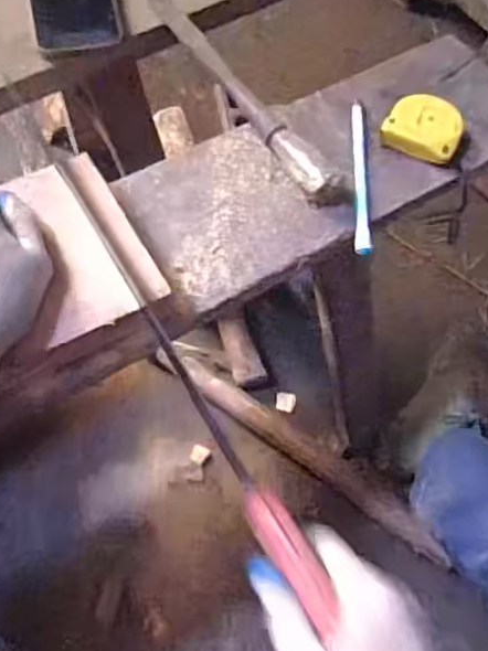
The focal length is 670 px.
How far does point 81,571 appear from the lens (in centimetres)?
83.7

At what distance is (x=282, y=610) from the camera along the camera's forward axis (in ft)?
1.172

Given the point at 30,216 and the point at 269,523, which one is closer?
the point at 269,523

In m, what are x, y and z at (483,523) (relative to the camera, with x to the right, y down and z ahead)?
(0.211, 0.175, 0.623)

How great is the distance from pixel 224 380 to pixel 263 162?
1.500 feet

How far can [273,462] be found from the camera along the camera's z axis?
899 mm

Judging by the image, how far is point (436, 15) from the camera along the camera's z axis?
4.071ft

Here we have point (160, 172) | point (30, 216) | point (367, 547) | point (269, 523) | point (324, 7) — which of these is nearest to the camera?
point (269, 523)

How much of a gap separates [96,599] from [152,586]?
0.227 feet

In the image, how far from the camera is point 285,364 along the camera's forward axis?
0.948 m

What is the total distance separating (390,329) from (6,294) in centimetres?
66.6

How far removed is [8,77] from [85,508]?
0.549 metres

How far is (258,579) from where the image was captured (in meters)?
0.365

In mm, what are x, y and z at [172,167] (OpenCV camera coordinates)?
(-58, -127, 530)

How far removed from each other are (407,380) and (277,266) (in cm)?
49.5

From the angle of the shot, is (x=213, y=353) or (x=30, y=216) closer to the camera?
(x=30, y=216)

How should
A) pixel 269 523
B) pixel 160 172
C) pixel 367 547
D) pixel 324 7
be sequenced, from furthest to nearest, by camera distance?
1. pixel 324 7
2. pixel 367 547
3. pixel 160 172
4. pixel 269 523

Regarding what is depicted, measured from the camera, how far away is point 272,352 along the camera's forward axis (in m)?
0.950

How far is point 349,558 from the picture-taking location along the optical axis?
36.3 centimetres

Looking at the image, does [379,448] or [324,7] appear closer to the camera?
[379,448]

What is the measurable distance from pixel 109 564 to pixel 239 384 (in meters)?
0.285

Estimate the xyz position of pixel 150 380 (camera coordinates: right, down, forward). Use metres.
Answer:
(-0.129, 0.073, 0.917)

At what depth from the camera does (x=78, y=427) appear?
2.922 ft
